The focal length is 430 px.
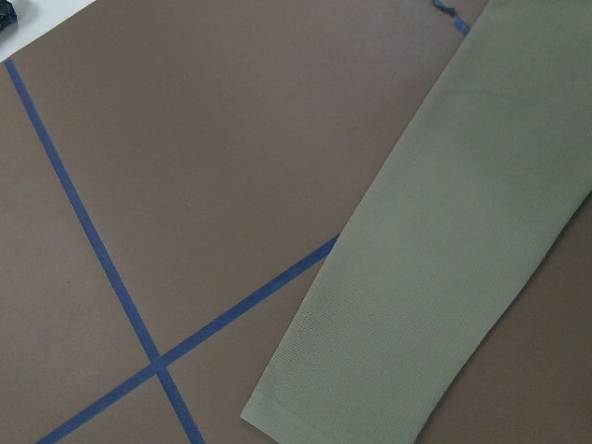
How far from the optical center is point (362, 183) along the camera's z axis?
15.04 inches

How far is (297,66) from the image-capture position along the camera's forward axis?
428mm

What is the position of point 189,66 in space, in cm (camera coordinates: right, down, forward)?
(-11.0, -16.0, 45.0)

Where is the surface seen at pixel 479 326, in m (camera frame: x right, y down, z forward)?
(0.140, 0.080, 0.332)

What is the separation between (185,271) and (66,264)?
119 mm

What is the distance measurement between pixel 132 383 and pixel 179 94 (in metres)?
0.28

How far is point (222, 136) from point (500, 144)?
0.25 m

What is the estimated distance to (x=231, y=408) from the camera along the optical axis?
0.35 meters

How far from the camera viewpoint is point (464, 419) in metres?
0.32

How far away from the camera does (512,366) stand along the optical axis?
321mm

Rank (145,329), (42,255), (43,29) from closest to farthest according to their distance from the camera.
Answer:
1. (145,329)
2. (42,255)
3. (43,29)

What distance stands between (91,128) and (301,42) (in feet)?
0.76

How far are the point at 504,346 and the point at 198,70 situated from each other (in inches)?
14.85

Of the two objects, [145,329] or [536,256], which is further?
[145,329]

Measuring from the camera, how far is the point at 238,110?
1.393ft

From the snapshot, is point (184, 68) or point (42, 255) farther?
point (184, 68)

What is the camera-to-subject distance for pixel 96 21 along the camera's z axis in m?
0.49

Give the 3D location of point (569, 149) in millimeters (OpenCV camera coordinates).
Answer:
(227, -61, 361)

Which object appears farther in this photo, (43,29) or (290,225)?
(43,29)

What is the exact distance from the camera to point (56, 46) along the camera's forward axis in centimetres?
48.9

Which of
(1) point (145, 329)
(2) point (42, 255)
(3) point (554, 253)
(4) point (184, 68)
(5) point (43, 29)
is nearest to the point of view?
(3) point (554, 253)

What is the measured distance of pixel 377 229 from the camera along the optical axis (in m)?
0.37

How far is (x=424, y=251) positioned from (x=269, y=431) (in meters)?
0.19
